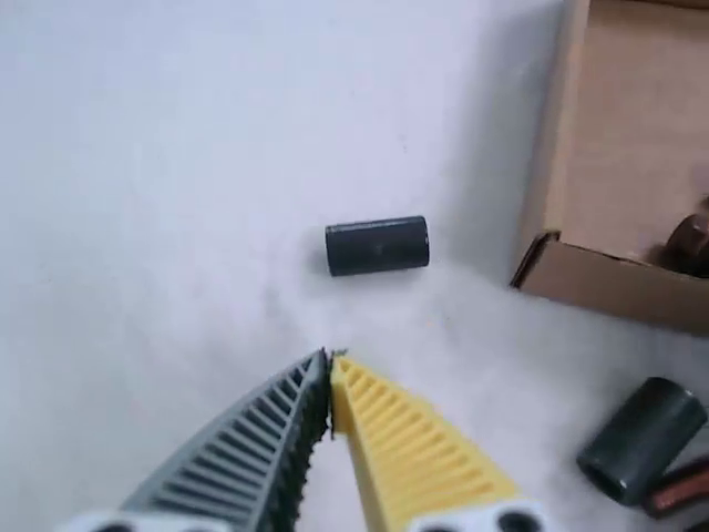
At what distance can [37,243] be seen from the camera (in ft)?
0.67

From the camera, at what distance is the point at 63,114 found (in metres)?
0.23

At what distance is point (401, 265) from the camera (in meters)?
0.18

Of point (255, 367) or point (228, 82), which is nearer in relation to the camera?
point (255, 367)

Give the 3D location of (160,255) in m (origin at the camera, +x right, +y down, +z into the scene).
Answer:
(-0.077, -0.005, 0.196)

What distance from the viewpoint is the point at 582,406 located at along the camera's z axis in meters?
0.16

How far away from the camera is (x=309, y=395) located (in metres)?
0.12

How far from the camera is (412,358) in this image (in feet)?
0.56

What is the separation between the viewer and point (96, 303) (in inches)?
7.53

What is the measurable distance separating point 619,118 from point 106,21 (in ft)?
0.80

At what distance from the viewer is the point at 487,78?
214mm

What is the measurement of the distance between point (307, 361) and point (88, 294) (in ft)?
0.37

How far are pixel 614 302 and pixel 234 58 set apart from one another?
188 mm

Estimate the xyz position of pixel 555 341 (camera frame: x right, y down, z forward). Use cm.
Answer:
(6.8, 2.5, 17.1)

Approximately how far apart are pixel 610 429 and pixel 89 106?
247mm

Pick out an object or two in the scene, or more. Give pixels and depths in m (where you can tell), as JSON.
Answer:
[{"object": "box", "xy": [554, 145]}, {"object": "loose dark sleeve", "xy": [377, 245], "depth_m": 0.174}]

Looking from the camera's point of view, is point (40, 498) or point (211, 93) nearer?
point (40, 498)

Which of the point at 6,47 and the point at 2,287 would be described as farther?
the point at 6,47
